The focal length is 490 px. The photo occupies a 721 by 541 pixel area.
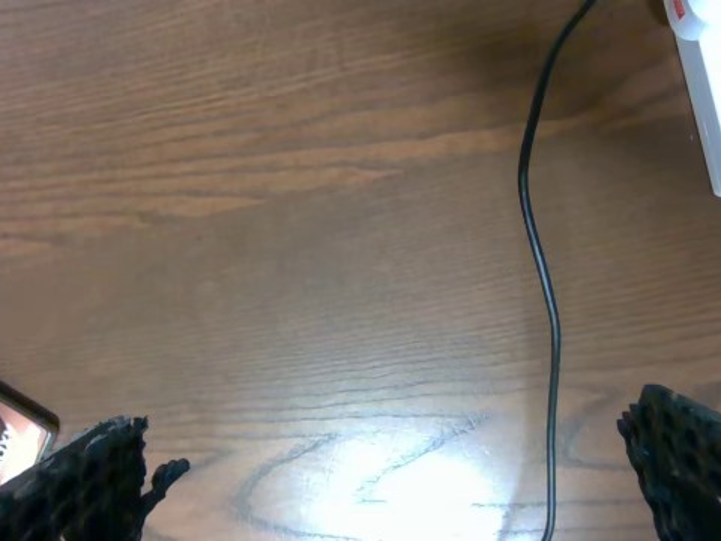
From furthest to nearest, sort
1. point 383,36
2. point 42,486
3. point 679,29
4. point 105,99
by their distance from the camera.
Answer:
point 105,99 → point 383,36 → point 679,29 → point 42,486

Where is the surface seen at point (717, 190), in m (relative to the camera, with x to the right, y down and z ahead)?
(0.232, -0.052, 0.310)

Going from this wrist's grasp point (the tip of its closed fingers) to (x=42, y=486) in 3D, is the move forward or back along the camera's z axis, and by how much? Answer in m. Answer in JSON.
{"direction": "back", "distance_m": 0.025}

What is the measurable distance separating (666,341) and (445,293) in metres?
0.15

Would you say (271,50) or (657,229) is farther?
(271,50)

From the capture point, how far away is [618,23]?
329mm

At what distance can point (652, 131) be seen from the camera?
32.4 centimetres

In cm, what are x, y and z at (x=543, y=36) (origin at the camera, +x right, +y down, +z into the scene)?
(12.8, -16.4, 33.7)

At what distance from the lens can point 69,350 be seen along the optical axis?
1.282 feet

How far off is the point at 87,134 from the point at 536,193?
0.35 metres

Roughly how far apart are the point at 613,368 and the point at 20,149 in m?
0.49

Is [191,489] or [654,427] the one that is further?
[191,489]

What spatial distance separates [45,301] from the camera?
39.5cm

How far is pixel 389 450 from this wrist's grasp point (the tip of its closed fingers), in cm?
27.0

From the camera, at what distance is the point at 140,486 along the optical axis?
96mm

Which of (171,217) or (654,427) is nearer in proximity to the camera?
(654,427)

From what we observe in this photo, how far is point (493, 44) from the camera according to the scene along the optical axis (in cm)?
34.2

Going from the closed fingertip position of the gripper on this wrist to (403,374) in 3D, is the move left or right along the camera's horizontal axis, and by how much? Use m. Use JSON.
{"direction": "right", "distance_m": 0.029}

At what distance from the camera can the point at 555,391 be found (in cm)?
33.0

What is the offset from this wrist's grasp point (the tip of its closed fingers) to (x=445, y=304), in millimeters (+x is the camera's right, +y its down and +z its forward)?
(59, -11, 249)

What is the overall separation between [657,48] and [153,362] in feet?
1.40

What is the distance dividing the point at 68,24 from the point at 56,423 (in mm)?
323

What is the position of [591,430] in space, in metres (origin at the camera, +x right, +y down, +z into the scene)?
(0.156, 0.108, 0.326)

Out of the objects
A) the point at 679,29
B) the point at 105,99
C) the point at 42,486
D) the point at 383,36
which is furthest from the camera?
the point at 105,99

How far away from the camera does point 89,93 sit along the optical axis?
1.289ft

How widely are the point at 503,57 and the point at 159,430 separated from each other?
376 mm

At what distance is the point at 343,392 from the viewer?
35.4 centimetres
